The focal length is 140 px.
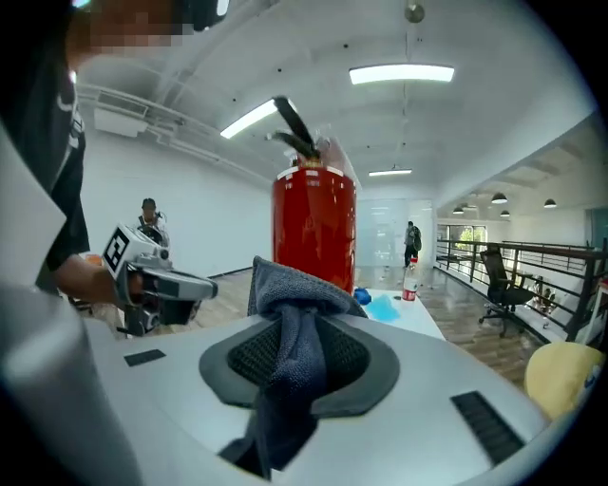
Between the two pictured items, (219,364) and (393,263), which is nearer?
(219,364)

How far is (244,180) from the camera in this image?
385.1 centimetres

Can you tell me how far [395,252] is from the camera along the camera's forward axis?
13.630 feet

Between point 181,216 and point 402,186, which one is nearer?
point 181,216

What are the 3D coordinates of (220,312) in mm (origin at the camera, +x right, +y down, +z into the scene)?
(-1241, 1104, 1904)

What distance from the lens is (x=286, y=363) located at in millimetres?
77

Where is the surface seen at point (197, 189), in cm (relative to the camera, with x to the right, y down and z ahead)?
(-237.1, -117.6, 273.5)

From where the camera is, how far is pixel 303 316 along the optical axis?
0.094m

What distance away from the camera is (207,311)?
1.888 meters

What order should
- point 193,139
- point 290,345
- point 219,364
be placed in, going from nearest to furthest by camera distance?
point 219,364 → point 290,345 → point 193,139

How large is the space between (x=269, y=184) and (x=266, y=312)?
16.229 feet

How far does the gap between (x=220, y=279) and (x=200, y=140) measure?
325.4cm

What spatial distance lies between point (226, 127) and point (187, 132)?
1.198m

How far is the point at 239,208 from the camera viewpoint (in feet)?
12.446

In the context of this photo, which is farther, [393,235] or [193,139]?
[393,235]

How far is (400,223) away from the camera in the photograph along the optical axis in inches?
162.49

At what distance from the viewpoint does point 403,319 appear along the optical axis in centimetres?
45.1

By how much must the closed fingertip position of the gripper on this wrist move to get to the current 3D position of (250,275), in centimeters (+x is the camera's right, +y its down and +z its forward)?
(-133.8, 85.6, 347.8)

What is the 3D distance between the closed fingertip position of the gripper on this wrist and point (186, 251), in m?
3.552

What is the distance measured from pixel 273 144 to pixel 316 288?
14.770ft

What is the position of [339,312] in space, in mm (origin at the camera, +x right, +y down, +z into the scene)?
(27, 51, 95)

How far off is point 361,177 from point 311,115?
290.8 cm

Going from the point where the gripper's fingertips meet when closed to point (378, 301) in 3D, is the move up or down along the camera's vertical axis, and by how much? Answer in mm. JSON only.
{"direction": "down", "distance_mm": 220}

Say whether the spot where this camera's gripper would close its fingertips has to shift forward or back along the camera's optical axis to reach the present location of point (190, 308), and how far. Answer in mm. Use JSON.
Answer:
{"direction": "forward", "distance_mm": 61}

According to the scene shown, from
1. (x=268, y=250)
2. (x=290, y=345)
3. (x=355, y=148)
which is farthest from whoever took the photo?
(x=268, y=250)

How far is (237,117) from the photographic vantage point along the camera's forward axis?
7.613 ft

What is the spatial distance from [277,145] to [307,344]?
4560 millimetres
